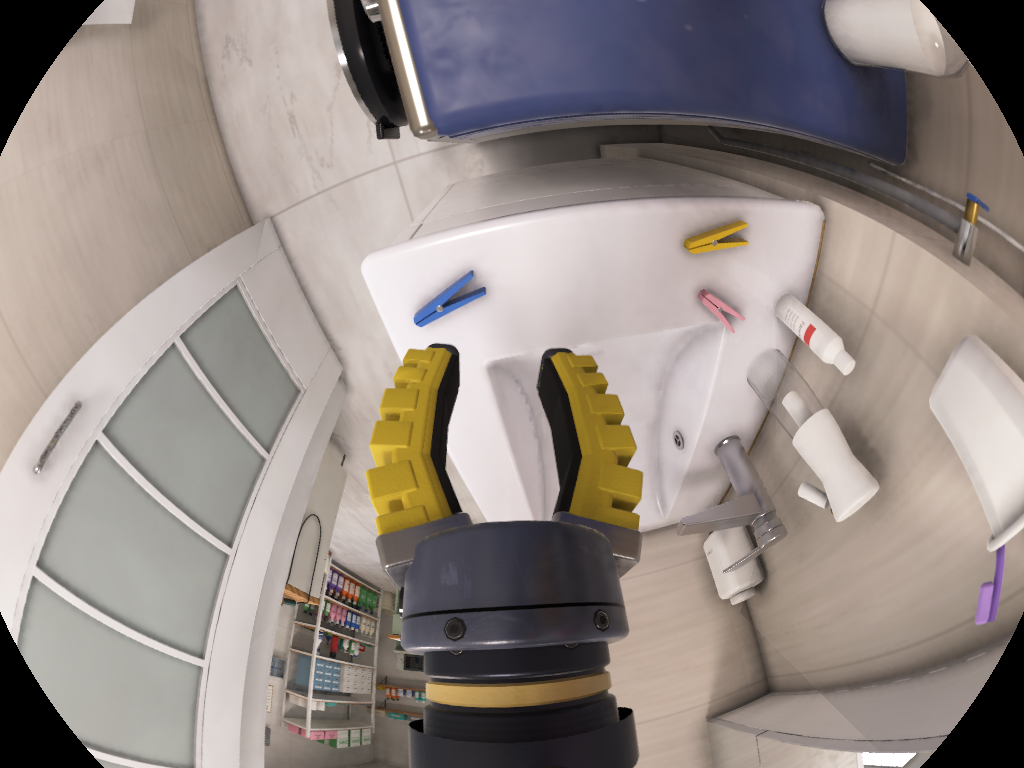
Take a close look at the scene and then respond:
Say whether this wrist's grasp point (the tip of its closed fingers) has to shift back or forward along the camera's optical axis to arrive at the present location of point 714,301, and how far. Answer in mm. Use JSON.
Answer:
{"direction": "forward", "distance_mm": 149}

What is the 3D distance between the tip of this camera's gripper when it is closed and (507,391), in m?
0.266

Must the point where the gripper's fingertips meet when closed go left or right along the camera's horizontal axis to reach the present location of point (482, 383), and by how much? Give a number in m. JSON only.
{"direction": "left", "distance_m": 0.025}

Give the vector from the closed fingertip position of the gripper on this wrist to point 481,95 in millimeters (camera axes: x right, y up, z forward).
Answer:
(-16, 191, 40)

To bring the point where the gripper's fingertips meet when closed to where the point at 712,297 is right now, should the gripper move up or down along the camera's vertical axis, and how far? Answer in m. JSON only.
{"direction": "up", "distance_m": 0.083}

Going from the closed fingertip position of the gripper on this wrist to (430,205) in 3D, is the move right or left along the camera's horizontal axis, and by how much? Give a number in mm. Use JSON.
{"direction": "left", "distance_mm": 121}

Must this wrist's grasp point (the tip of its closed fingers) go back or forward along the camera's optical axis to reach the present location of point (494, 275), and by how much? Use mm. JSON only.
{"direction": "forward", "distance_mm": 140}

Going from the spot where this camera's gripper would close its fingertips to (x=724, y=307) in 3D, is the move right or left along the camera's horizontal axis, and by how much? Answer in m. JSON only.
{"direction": "right", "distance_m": 0.209}

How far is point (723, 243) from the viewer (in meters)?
0.234

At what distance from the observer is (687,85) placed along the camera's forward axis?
0.495ft

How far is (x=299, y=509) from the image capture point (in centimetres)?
93.9

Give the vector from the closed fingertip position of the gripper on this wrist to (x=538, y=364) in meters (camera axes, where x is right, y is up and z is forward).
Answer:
(0.036, 0.027, 0.285)

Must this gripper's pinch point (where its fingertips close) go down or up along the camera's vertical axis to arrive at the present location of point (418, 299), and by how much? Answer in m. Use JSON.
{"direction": "up", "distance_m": 0.074}

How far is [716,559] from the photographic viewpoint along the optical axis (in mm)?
462

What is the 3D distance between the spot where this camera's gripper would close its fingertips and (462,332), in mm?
184

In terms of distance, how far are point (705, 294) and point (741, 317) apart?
0.058m

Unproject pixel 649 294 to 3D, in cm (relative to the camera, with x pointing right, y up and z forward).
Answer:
(12.3, 8.0, 27.9)

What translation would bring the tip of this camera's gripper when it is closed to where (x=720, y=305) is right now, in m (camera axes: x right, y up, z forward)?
(0.203, 0.078, 0.152)
